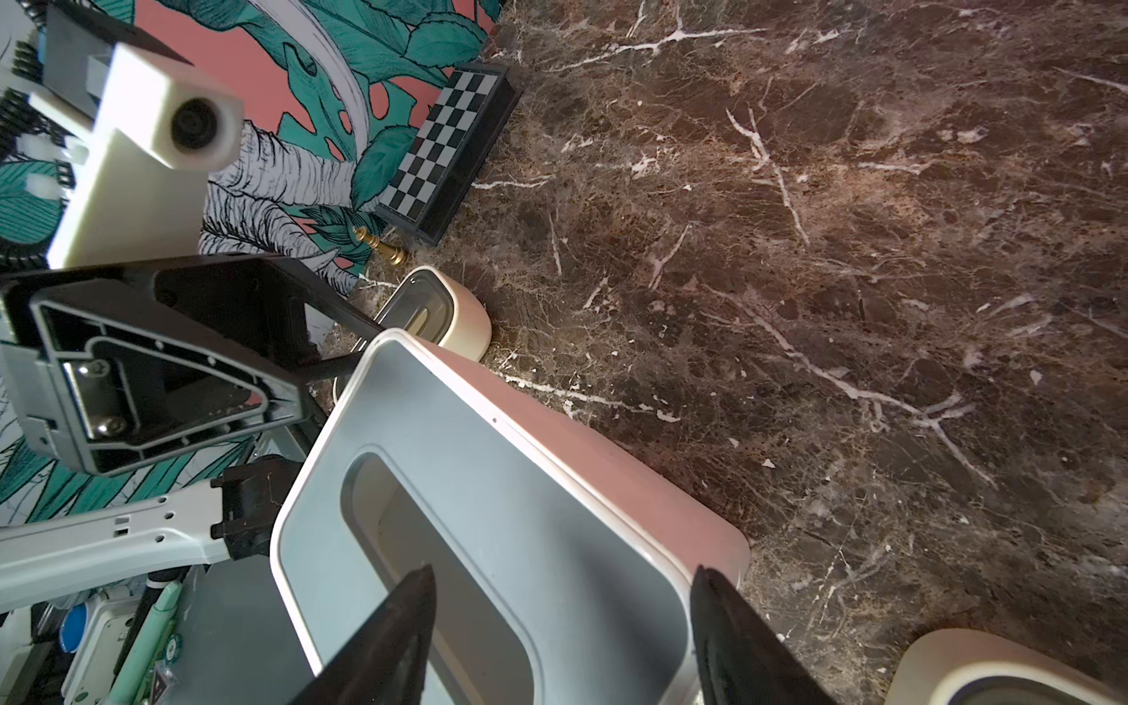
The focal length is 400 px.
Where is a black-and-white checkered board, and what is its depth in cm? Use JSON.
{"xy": [405, 194], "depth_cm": 58.3}
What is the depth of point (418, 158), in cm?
59.0
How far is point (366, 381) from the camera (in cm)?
18.6
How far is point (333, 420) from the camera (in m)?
0.188
